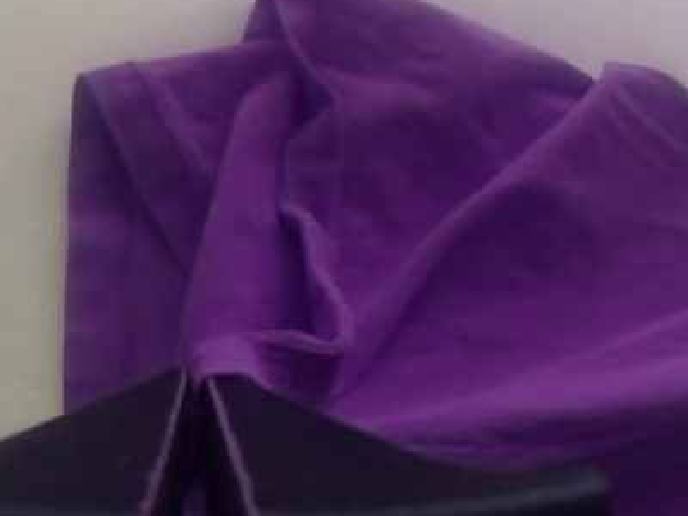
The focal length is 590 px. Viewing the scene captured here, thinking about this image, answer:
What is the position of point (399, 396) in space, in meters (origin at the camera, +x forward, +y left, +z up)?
(0.152, -0.015, -0.036)

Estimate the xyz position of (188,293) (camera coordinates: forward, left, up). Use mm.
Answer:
(139, 37, -9)

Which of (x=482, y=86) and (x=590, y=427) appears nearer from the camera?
(x=590, y=427)

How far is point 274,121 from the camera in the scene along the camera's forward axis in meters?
0.163

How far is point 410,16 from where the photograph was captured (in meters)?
0.188

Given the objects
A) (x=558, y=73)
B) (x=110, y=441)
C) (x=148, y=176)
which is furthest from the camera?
(x=558, y=73)

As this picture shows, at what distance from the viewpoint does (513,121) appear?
0.188 m

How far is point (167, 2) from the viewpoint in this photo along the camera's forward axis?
19.0 centimetres

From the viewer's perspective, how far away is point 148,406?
0.077 m

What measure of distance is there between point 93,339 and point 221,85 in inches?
3.16

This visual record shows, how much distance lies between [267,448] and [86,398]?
0.295 feet

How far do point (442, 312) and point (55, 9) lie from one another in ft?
0.527

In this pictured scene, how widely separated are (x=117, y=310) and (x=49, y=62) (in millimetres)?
89

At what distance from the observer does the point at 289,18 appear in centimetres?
17.7

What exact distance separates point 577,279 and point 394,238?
0.194 feet

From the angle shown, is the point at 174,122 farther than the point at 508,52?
No

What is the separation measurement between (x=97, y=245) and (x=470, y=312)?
10.2cm

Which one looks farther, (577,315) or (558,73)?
(558,73)

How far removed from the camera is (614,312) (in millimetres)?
171

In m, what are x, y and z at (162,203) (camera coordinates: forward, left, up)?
(0.150, 0.047, 0.014)

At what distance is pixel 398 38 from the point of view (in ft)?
0.610

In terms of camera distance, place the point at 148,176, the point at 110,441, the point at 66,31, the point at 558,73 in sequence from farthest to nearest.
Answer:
the point at 558,73 → the point at 66,31 → the point at 148,176 → the point at 110,441

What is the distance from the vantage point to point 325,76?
0.570ft
